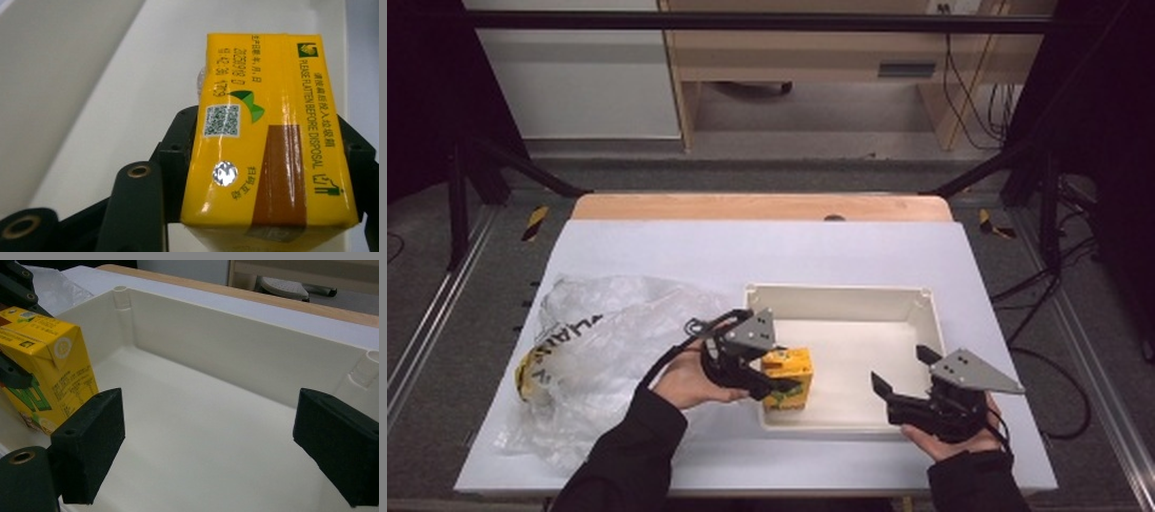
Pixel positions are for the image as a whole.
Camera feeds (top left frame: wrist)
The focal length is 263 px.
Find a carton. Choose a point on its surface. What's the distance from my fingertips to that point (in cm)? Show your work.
Where the fingertips would meet: at (252, 126), depth ≈ 11.2 cm
Carton: at (268, 142), depth ≈ 6.3 cm
Forward = object depth - fingertip depth = 6.3 - 11.2 = -4.9 cm
Right of the fingertips ≈ -0.1 cm
Down from the fingertips ≈ 0.1 cm
Distance = sqrt(forward^2 + right^2 + down^2) = sqrt((-4.9)^2 + (-0.1)^2 + 0.1^2) = 4.9 cm
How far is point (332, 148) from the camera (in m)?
0.062
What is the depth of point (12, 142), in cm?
15.0
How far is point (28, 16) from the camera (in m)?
0.152
